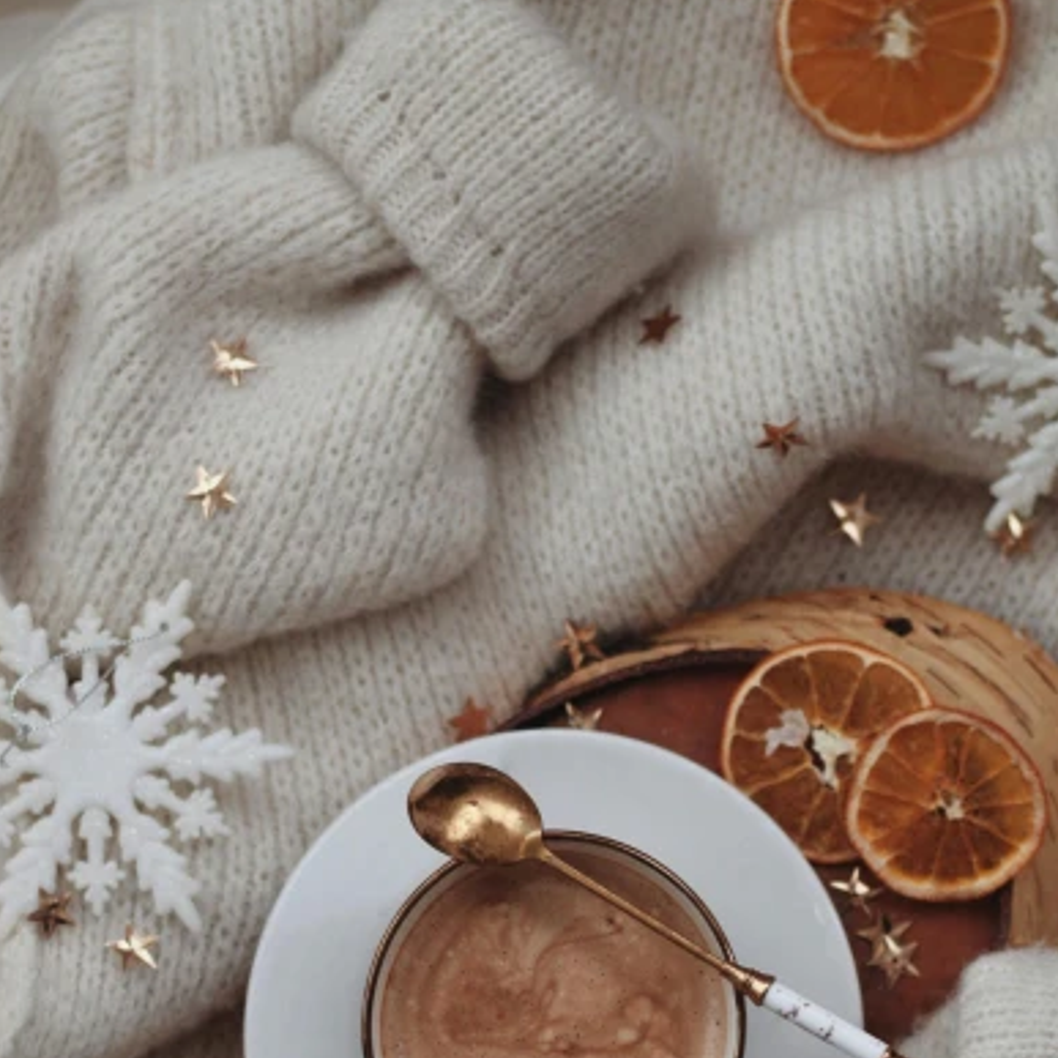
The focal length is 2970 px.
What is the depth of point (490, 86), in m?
0.715
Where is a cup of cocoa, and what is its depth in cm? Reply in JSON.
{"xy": [556, 1048], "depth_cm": 69.3}
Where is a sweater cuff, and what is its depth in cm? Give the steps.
Pixel: (501, 159)
Opposite edges: (370, 17), (621, 296)
Span in pixels = √((621 - 370)² + (296 - 17)²) = 375 px
Real span ≈ 9.1 cm
Depth = focal length · real span / span in pixels = 2970 · 9.1 / 375 = 72.1 cm
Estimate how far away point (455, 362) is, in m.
0.731
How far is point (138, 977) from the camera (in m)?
0.734
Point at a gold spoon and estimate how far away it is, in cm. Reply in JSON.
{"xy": [518, 837], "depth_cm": 67.8}
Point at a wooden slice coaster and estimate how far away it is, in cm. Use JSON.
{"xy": [941, 933], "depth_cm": 72.9}
